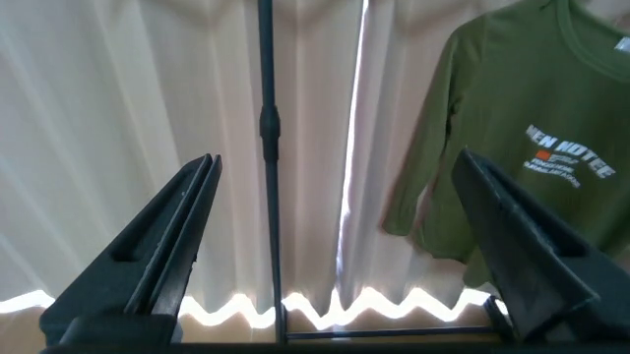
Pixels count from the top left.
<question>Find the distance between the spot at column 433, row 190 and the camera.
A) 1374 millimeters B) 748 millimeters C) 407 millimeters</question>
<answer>B)</answer>
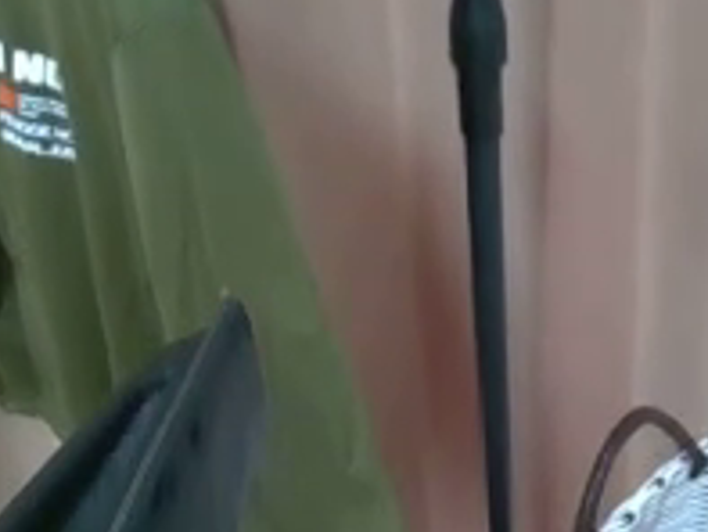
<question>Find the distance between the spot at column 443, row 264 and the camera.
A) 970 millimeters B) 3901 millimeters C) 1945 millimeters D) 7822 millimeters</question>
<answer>A)</answer>
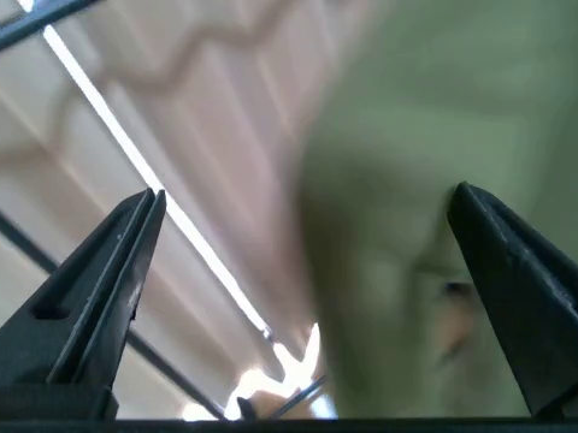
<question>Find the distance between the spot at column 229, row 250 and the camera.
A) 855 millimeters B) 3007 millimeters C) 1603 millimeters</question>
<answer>A)</answer>
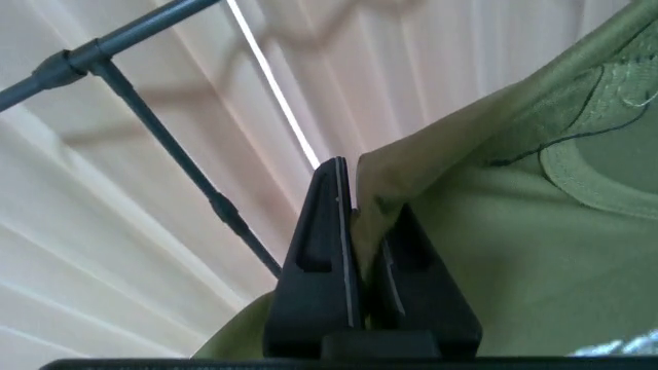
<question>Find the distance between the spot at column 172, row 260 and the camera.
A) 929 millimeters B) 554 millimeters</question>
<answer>A)</answer>
